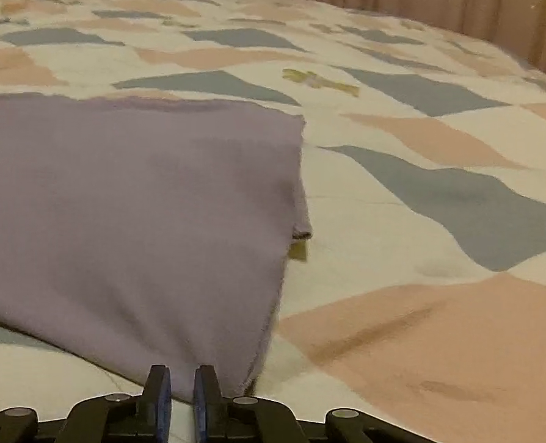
Q: The quilt at pixel (463, 206) nearer to the lens than the surface at (416, 35)? Format: JSON
A: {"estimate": true}
Q: closer one? the surface at (169, 21) / the surface at (363, 274)
Format: JSON
A: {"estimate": "surface at (363, 274)"}
Q: Who is nearer to the camera, the surface at (251, 204) or the surface at (297, 321)? Format: JSON
A: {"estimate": "surface at (297, 321)"}
Q: Distance, the surface at (430, 57) to the quilt at pixel (463, 206), in inches? Format: JSON
A: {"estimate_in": 29.3}
Q: What's the range from the camera to the surface at (430, 57), in inches? Format: JSON
A: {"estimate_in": 35.4}
